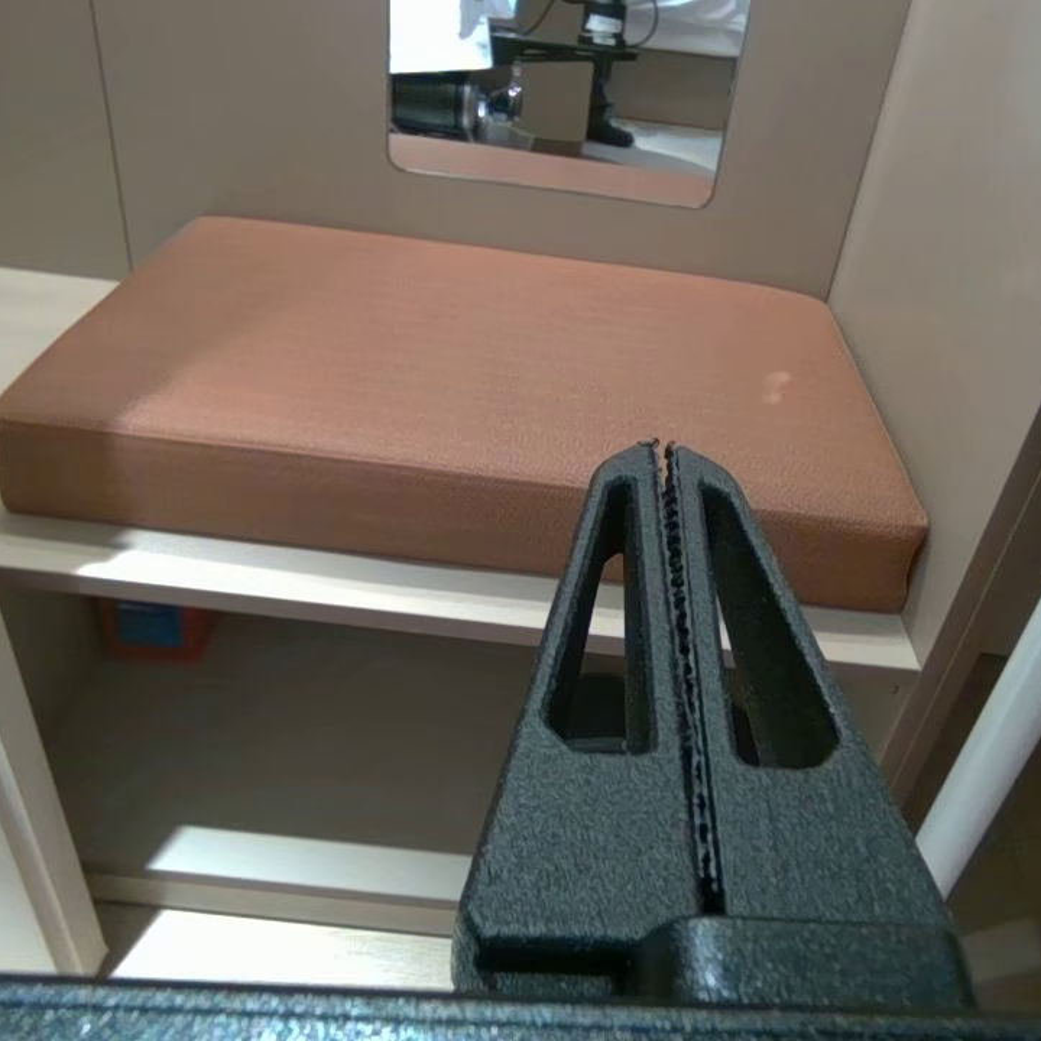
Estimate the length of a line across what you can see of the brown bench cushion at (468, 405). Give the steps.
True size ≈ 64.3 cm
Opposite edges: (43, 355), (895, 456)
Apparent size = √((895 − 43)² + (456 − 355)²) = 858 px
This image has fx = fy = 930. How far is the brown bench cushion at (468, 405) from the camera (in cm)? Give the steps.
Depth = focal length × true size ÷ apparent size = 930 × 64.3 ÷ 858 = 69.7 cm
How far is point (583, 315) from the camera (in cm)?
84.5
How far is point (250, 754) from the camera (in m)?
0.922
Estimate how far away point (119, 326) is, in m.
0.726
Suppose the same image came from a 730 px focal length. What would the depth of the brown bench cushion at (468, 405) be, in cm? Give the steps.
Depth = focal length × true size ÷ apparent size = 730 × 64.3 ÷ 858 = 54.7 cm
